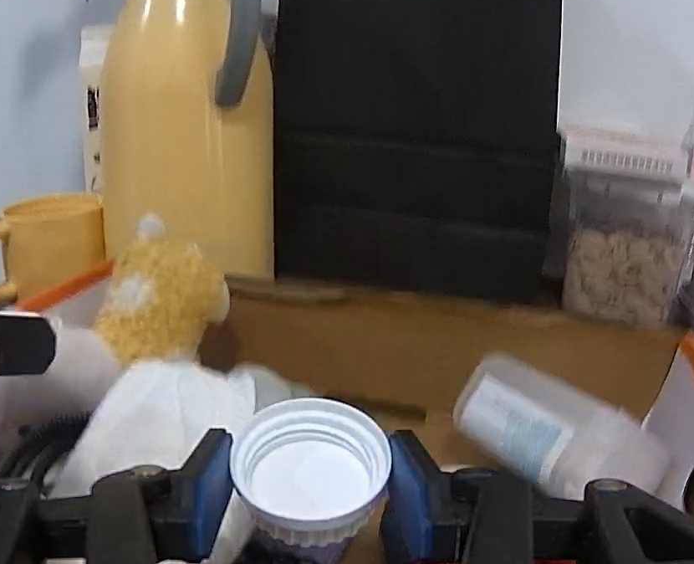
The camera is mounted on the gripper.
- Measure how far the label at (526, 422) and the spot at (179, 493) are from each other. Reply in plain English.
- 0.18 m or so.
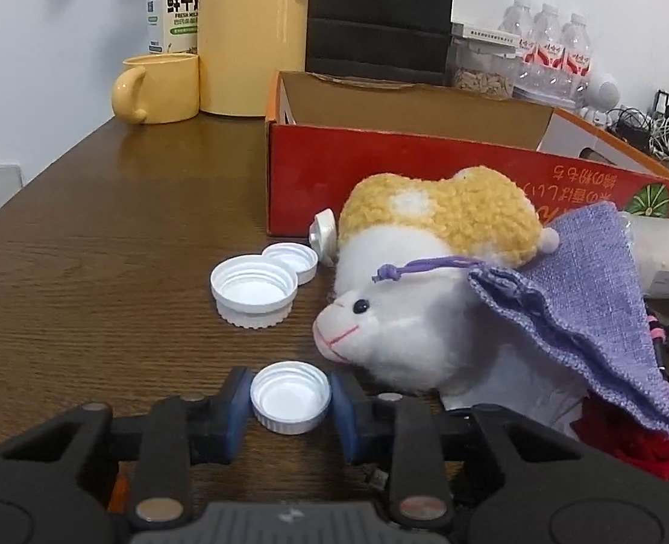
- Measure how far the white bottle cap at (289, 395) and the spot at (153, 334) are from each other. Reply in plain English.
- 0.08 m or so.
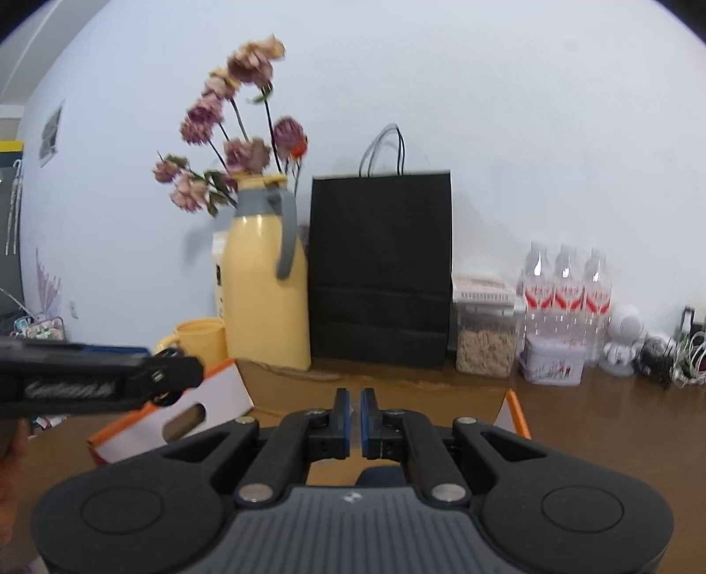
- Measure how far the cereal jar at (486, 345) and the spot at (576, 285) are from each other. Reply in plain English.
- 0.22 m or so.
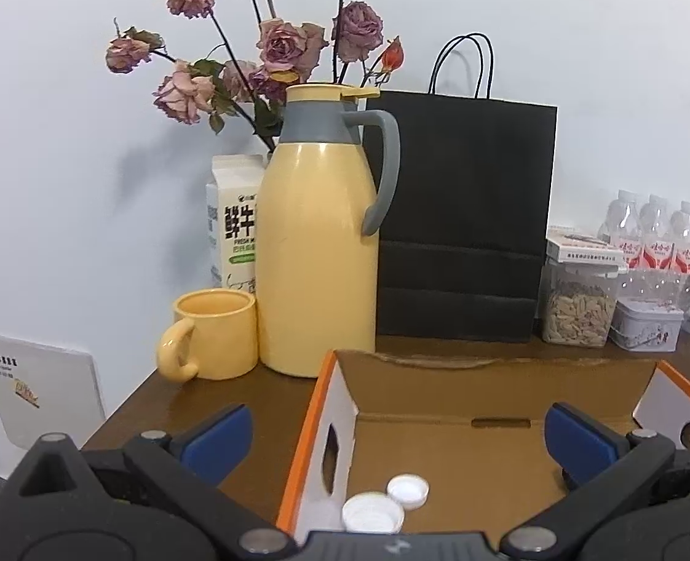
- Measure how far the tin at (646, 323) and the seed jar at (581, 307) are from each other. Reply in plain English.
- 0.11 m or so.
